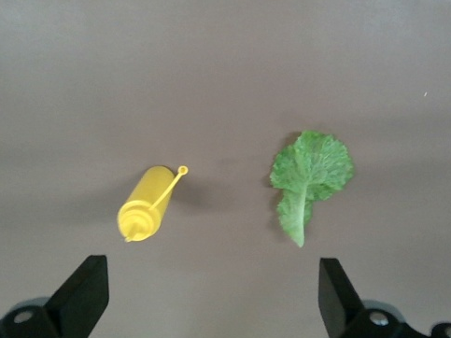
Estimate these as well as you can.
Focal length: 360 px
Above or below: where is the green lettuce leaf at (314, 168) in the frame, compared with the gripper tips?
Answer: above
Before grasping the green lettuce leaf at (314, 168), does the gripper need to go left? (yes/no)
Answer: no
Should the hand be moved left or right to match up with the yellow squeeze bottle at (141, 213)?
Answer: left
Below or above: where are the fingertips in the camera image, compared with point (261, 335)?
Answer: above
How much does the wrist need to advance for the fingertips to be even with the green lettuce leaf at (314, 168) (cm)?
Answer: 37 cm
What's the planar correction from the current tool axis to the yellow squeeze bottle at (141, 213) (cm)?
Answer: left by 10 cm and down by 5 cm
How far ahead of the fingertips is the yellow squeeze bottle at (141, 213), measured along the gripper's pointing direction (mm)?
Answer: 229 mm
